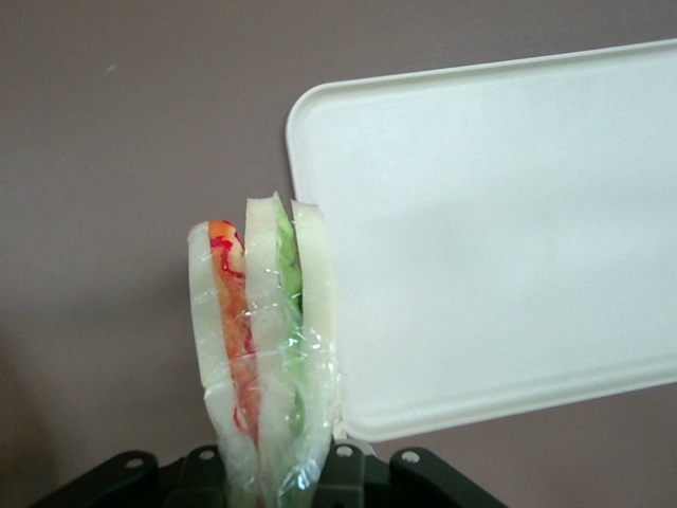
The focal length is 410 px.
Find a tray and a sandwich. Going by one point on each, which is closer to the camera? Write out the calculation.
Tray: pixel (508, 243), depth ≈ 31.7 cm
Sandwich: pixel (266, 350), depth ≈ 12.4 cm
Compare the depths: 12.4 < 31.7
Closer to the camera: sandwich
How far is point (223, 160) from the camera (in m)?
0.293
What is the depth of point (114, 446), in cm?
30.8
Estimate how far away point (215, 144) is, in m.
0.292
